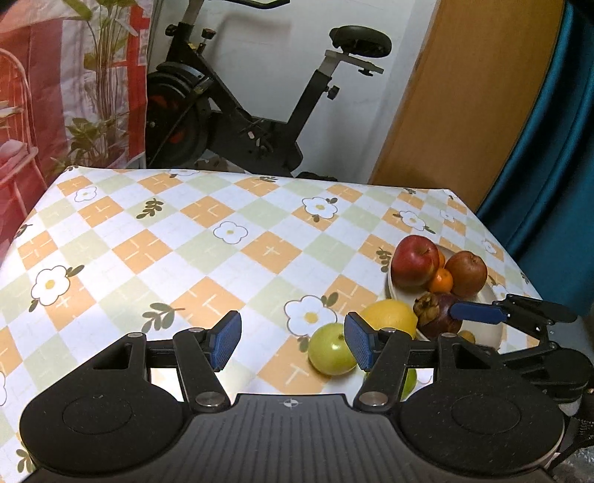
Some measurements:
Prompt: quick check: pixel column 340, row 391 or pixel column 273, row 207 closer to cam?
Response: pixel column 340, row 391

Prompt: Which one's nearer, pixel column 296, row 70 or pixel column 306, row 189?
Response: pixel column 306, row 189

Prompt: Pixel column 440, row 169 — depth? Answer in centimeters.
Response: 60.8 centimeters

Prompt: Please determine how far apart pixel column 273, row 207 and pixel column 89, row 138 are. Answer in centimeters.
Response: 73.9 centimeters

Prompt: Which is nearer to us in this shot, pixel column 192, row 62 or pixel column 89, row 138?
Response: pixel column 89, row 138

